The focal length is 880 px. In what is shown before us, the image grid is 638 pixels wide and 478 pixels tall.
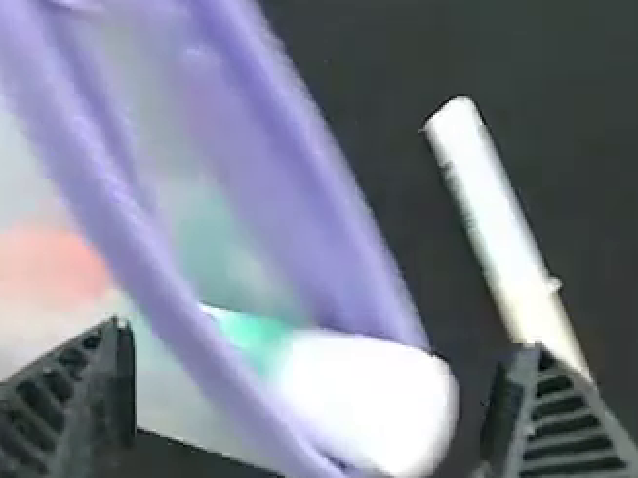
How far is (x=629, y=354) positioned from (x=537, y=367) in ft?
0.76

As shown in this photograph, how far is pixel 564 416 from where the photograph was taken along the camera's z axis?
113mm

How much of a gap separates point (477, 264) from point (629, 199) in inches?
2.76

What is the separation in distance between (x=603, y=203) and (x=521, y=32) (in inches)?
3.03

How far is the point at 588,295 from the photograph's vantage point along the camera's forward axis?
0.34 metres

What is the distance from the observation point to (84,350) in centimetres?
12.3

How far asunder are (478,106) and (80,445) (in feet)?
0.91

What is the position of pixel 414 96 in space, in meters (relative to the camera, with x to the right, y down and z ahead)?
(0.037, -0.056, 0.353)

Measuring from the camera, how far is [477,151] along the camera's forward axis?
34.5 cm

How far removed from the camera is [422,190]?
1.118 ft

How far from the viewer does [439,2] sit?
0.37 metres

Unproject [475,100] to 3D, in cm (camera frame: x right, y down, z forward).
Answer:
(6.0, -5.5, 35.9)

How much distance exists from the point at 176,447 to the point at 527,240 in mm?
151

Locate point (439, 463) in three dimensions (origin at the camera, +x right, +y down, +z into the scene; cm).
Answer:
(3.9, 7.5, 30.8)

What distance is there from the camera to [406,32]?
0.36 m

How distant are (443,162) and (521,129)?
0.04 metres

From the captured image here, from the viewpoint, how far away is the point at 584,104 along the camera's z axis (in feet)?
1.22

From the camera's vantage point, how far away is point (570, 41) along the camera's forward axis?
1.246 ft
